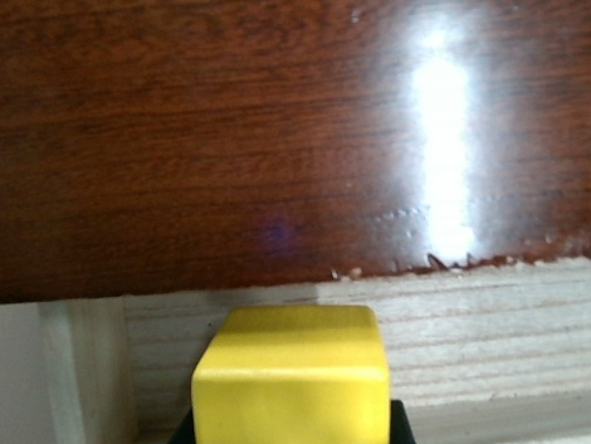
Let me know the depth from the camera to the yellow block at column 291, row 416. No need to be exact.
12 cm.
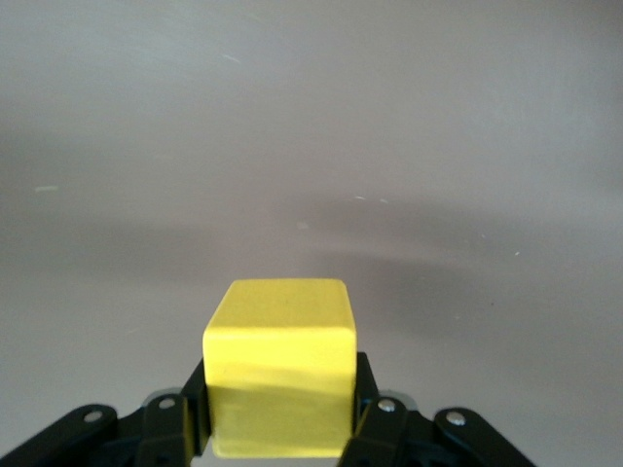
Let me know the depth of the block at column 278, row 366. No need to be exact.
12 cm.
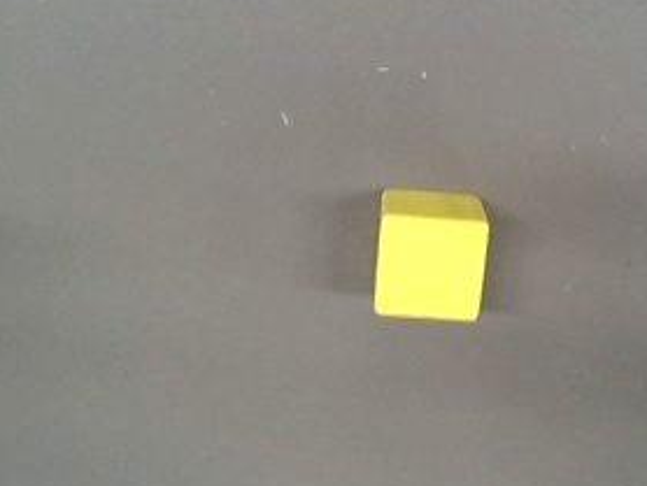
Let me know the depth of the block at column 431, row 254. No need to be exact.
41 cm.
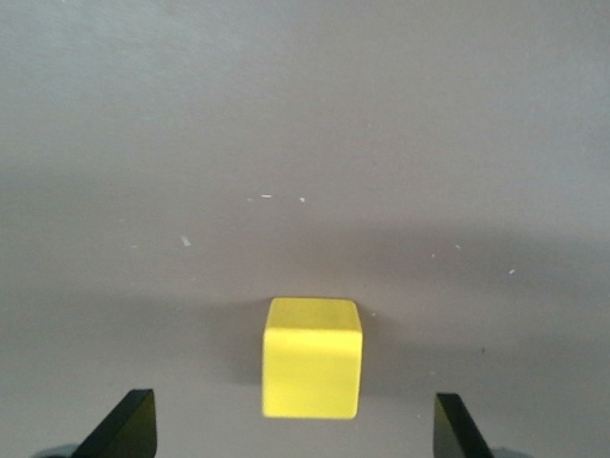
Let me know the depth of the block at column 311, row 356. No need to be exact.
24 cm.
